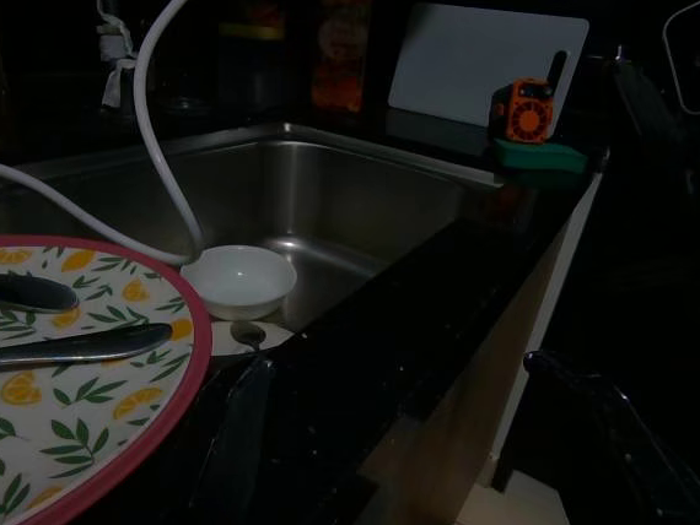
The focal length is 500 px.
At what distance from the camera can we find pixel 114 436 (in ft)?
0.577

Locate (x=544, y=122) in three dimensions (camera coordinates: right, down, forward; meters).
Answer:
(0.260, -0.187, 0.650)

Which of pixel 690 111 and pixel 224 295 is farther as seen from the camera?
pixel 224 295

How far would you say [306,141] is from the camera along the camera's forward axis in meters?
0.725

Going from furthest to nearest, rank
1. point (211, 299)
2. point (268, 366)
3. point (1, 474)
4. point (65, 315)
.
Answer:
point (211, 299), point (65, 315), point (1, 474), point (268, 366)

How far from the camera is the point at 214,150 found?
0.637 metres

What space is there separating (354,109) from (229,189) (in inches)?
9.99

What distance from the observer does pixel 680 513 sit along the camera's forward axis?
0.201 feet

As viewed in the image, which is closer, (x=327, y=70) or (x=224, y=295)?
(x=224, y=295)

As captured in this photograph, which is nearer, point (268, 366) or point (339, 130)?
point (268, 366)

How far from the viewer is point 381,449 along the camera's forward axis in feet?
0.687

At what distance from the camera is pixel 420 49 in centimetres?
85.4

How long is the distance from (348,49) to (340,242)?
29.5 cm

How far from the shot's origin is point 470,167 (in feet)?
2.156

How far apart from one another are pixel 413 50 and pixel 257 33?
300mm

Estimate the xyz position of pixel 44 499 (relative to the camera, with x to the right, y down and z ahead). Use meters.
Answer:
(-0.096, 0.075, 0.153)

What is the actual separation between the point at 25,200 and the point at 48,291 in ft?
0.822

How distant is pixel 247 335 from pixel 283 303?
0.280ft

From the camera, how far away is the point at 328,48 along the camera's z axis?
0.748 metres

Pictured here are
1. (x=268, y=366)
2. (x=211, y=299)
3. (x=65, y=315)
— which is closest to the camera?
(x=268, y=366)

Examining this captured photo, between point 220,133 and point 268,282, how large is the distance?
0.669 feet

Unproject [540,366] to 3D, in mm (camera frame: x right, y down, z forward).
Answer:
(39, 22, 100)

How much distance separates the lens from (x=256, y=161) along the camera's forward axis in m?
0.700
